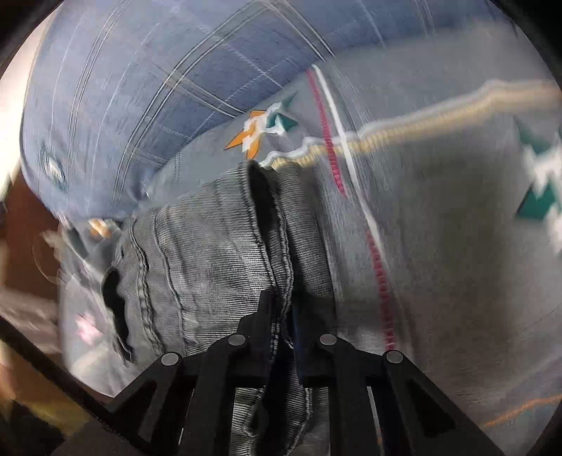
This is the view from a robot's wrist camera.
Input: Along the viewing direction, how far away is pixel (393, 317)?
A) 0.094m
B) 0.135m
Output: A
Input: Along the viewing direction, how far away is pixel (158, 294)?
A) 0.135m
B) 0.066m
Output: A
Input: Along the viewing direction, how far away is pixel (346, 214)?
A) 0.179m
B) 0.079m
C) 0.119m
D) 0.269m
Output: C
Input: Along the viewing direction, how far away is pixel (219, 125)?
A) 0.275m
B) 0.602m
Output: A
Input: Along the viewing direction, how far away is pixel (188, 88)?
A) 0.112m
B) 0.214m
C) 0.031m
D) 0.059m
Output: B
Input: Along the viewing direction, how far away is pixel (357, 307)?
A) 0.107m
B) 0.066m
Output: A
